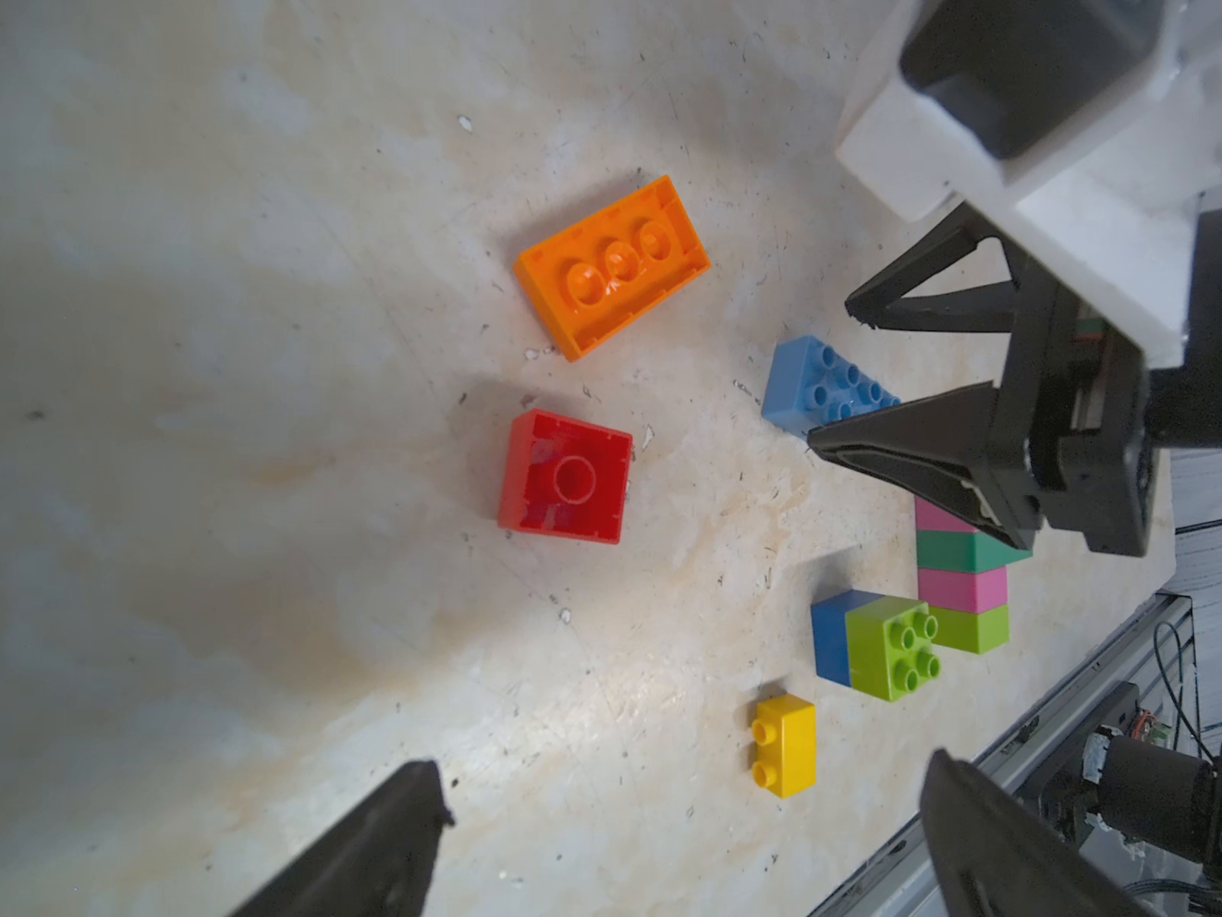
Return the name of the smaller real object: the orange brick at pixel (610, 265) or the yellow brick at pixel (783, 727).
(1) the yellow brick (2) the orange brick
(1)
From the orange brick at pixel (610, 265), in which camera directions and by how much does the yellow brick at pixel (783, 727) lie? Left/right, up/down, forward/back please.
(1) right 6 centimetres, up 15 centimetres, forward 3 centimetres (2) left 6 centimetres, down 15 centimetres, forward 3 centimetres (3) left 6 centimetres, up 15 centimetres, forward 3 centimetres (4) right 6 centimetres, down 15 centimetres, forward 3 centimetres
(4)
